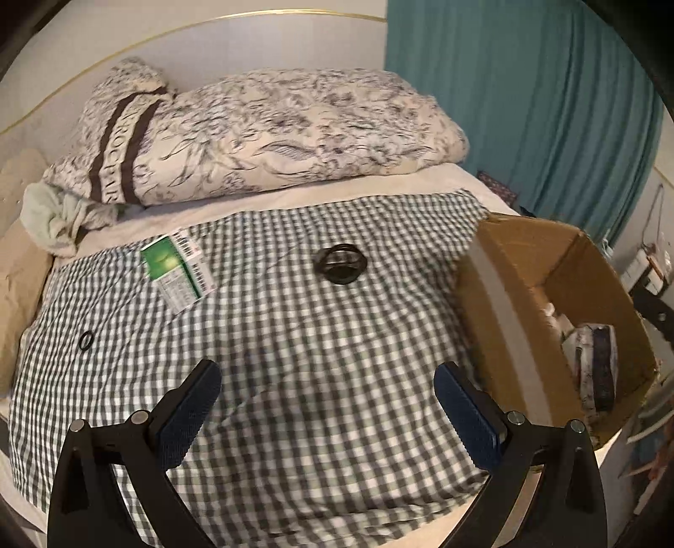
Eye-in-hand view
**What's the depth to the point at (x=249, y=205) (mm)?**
516mm

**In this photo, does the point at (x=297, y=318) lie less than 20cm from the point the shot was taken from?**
Nope

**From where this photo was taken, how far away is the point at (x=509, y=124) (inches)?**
48in

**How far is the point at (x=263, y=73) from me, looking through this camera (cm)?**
56cm

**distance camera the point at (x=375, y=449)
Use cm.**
23cm

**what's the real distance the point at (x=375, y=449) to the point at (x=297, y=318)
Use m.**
0.19m

